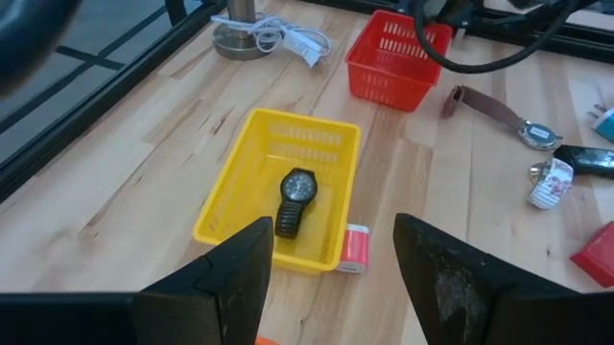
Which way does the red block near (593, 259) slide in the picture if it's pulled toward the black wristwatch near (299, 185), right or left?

Left.

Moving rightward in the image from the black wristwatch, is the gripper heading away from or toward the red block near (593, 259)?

Toward.

